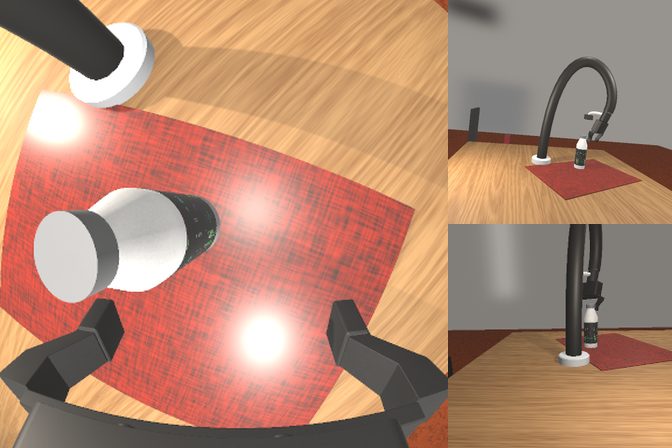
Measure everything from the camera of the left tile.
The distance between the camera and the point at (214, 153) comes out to 0.218 metres.
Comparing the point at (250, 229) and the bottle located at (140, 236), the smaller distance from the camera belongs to the bottle located at (140, 236).
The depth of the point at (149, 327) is 0.239 metres.
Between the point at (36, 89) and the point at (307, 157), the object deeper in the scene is the point at (36, 89).
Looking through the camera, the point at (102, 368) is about 0.255 metres away.
